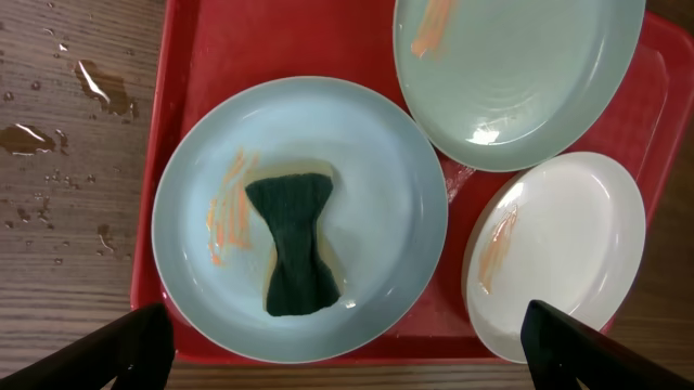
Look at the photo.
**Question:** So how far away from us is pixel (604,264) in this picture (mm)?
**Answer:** 325 mm

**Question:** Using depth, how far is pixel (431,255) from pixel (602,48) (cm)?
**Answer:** 19.5 cm

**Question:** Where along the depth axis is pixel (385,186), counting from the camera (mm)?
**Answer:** 247 mm

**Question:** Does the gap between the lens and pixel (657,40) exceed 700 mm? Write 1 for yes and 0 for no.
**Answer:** 0

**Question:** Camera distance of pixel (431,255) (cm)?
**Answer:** 25.2 cm

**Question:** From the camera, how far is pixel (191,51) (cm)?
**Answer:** 19.5 cm

